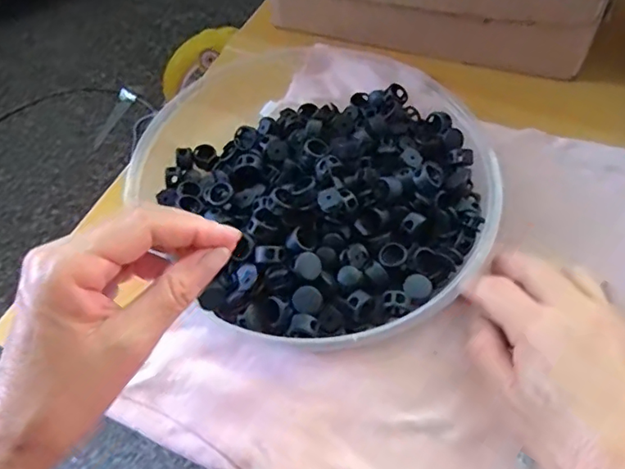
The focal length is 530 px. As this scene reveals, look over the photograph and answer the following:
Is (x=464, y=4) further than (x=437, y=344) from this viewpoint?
Yes

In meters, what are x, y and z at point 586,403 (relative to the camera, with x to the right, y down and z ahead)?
(0.113, 0.070, 0.218)

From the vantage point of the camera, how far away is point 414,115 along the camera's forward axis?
390 mm

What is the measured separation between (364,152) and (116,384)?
20.3 centimetres

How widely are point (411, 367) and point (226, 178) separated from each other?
16.5 cm

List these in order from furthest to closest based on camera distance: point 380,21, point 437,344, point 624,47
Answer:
1. point 380,21
2. point 624,47
3. point 437,344

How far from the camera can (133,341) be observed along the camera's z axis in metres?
0.229

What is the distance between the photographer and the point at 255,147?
35.6 cm

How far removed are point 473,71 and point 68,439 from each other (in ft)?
1.346

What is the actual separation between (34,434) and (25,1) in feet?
4.559

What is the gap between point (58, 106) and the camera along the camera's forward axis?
1.184 meters

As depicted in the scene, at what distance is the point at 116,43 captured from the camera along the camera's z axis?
4.255ft

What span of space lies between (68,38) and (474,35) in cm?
118.3

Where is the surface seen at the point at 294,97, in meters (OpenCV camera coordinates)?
(-0.014, -0.110, 0.428)

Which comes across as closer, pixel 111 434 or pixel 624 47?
pixel 624 47

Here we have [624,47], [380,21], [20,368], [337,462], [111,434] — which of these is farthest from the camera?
[111,434]

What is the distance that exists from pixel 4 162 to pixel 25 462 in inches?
41.46

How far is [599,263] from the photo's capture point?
335 mm

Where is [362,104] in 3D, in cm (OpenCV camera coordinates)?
(3.9, -10.0, 40.9)

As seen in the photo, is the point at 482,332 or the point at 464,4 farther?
the point at 464,4

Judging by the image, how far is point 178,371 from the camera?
11.98 inches

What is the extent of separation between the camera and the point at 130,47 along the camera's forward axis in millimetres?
1305

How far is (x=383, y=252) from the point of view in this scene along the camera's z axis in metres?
0.323
